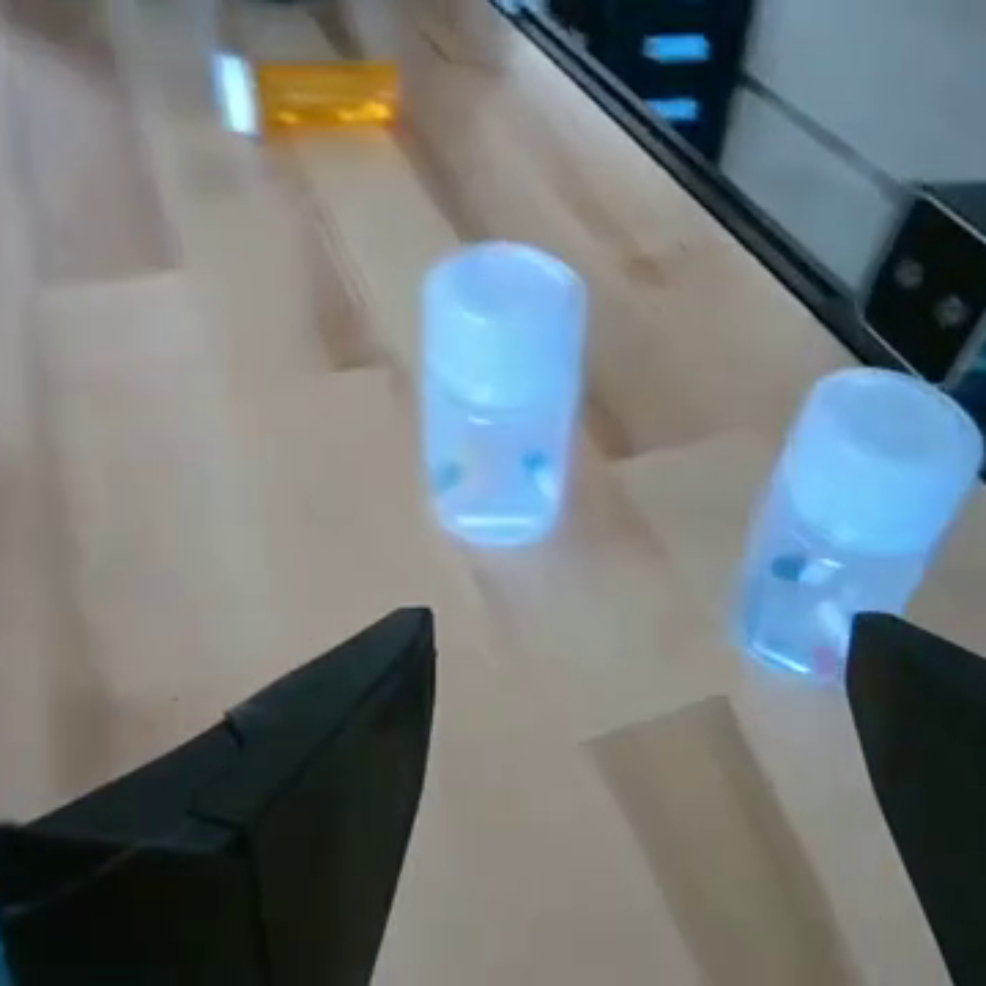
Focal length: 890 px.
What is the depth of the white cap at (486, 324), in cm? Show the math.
Physical span ~ 3.2 cm
Edge pixels: (423, 324), (584, 324)
Span in pixels = 584 - 423 = 161 px
Distance from the camera = focal length * physical span / span in pixels = 890 * 3.2 / 161 = 17.7 cm
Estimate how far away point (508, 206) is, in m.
0.324
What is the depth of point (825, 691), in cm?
19.1
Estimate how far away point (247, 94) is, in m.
0.326
